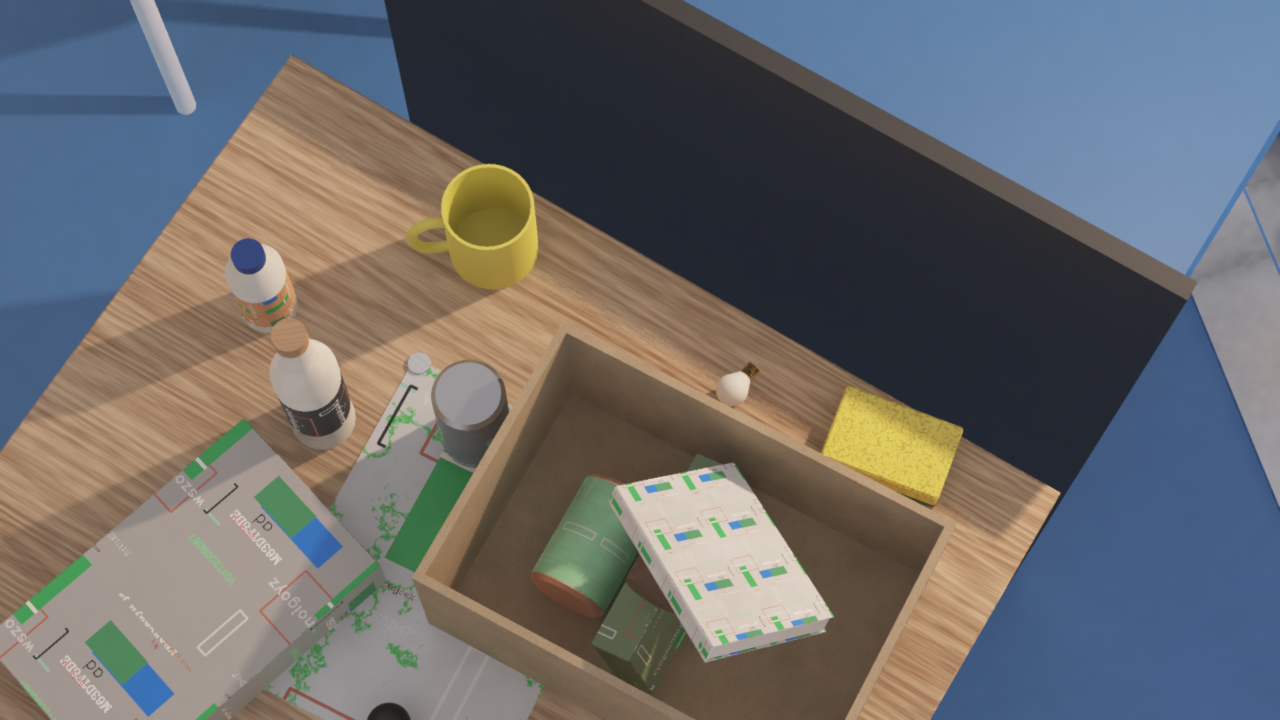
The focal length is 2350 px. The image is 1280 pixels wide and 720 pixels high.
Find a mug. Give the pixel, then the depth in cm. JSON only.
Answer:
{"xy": [485, 227], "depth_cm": 224.9}

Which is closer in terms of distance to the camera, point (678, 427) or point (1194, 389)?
point (678, 427)

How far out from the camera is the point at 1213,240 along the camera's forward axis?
3.031 metres

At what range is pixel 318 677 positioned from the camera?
210.8cm

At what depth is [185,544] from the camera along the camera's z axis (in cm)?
208.8

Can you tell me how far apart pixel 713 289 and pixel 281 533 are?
764 mm

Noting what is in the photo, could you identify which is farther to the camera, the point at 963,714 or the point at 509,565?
the point at 963,714

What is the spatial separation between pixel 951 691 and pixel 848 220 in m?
0.905

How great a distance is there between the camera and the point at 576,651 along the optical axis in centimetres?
211.3

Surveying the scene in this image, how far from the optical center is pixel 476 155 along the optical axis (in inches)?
108.43

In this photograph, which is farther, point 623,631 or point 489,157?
point 489,157

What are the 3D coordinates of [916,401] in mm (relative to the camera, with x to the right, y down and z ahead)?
(311, 47, 2640)

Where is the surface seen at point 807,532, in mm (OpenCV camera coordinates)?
(153, 158, 2150)

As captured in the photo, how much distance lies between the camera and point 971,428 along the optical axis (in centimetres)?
261.6

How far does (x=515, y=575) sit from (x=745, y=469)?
0.230 m

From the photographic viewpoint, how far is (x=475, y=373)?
6.804ft

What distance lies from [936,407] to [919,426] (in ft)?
1.538

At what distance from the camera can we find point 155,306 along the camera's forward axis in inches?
87.62
